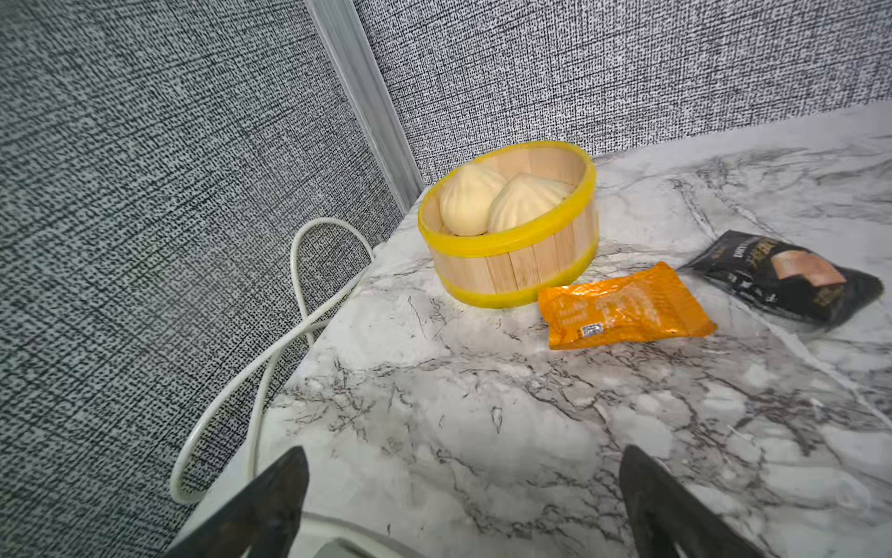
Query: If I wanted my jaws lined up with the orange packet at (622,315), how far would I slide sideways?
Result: Right 102 mm
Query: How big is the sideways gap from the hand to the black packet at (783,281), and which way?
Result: Right 181 mm
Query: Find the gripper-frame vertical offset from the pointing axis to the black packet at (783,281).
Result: Up 12 mm
